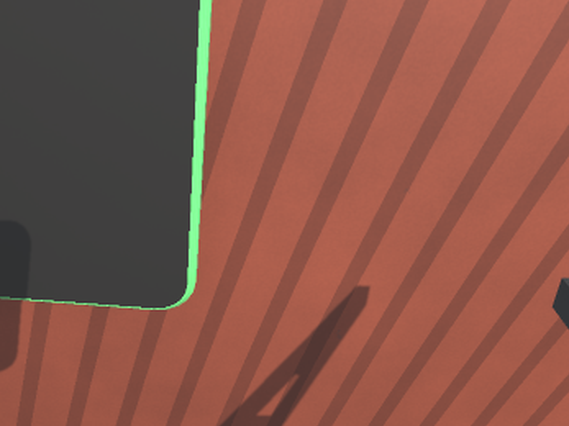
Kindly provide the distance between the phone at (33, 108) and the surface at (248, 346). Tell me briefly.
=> approx 9.0 centimetres
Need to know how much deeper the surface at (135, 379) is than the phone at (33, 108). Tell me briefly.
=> by 5.5 centimetres
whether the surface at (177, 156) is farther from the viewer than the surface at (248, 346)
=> No
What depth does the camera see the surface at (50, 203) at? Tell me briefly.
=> Depth: 13.5 centimetres.
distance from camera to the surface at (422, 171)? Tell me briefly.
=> 14.5 centimetres from the camera.
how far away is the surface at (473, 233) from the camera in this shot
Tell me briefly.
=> Approximately 15.5 centimetres.
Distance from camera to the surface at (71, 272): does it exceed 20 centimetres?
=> No
